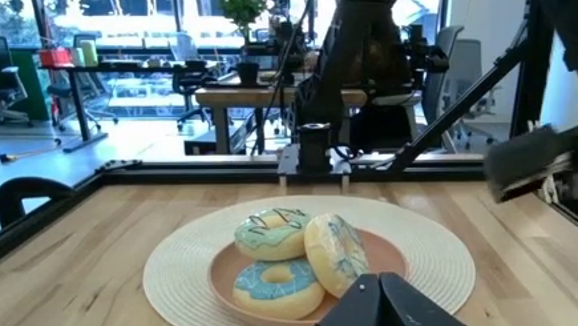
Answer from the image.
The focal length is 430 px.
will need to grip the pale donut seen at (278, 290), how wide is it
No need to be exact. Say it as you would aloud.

Three inches

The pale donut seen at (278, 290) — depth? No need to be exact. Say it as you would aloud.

Fifteen inches

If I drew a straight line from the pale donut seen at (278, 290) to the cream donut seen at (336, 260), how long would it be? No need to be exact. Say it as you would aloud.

Two inches

